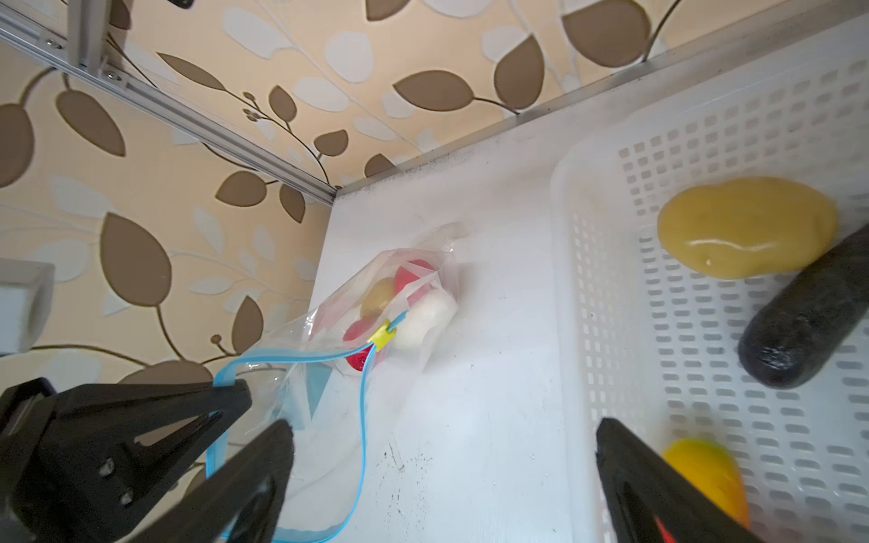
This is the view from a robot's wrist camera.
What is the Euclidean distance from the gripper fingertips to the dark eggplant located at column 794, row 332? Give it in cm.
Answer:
Approximately 23.4 cm
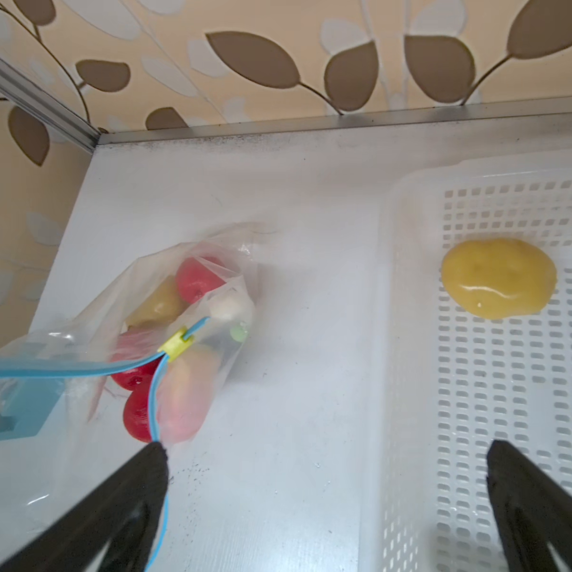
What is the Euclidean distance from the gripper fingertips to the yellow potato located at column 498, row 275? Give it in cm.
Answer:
Approximately 23.4 cm
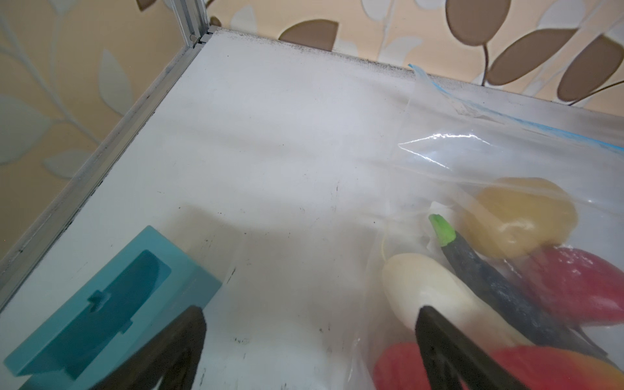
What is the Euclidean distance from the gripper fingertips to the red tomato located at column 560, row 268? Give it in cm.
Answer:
Approximately 20.4 cm
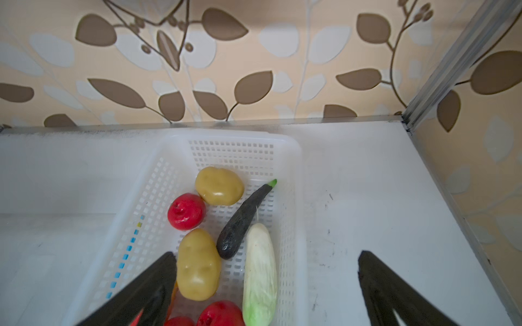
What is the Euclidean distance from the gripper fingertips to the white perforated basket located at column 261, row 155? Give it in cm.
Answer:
Approximately 27.0 cm
